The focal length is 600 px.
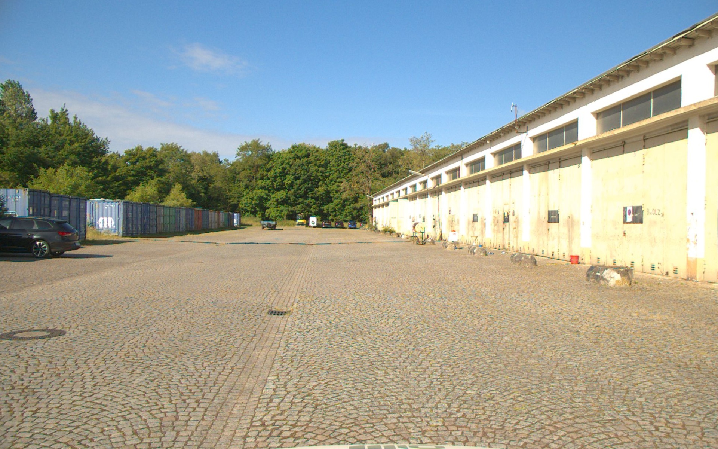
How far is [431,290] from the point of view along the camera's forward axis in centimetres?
1310

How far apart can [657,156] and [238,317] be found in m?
12.2

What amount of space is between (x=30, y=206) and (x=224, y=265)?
15.1 m

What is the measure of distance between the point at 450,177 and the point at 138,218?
80.9ft

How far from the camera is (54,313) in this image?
949cm

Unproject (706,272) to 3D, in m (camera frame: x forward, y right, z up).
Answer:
(14.09, 7.98, -1.15)

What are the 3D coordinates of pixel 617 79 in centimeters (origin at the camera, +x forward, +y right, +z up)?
(1807, 755, 402)

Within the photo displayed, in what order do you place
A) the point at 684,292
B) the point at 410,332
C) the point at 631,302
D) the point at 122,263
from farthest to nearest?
the point at 122,263 > the point at 684,292 > the point at 631,302 > the point at 410,332

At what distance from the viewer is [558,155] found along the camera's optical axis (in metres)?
22.9

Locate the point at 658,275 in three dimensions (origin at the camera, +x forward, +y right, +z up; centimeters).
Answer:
(1564, 761, -136)

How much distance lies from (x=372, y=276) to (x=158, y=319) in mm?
8116

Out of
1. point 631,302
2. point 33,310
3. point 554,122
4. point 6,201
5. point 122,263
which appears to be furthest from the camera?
point 6,201

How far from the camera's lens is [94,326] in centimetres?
851

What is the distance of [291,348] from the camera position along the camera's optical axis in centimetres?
751

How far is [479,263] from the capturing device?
20229mm

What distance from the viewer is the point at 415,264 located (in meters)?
20.2

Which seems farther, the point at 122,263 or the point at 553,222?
the point at 553,222

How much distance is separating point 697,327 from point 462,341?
11.3 feet

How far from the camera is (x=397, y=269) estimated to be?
18940mm

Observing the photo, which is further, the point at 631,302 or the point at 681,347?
the point at 631,302

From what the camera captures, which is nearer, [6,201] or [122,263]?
[122,263]

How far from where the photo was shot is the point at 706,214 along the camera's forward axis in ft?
46.3

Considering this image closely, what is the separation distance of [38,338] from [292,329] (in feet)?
10.9
